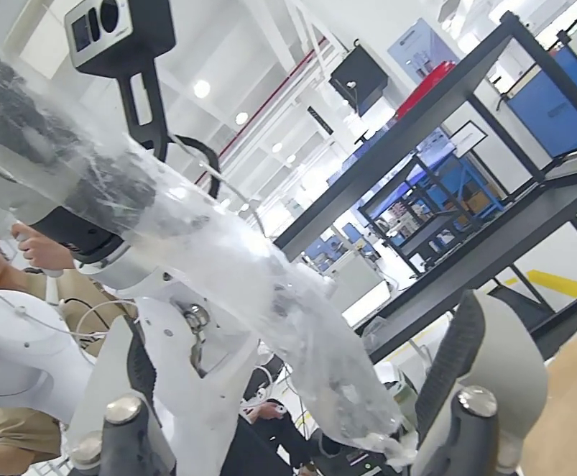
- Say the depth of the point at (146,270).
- Somewhere near 22 centimeters.
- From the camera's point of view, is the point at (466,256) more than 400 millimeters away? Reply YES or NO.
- YES.
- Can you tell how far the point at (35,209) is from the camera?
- Around 19 centimeters.
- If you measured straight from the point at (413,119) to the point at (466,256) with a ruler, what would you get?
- Roughly 43 centimeters.
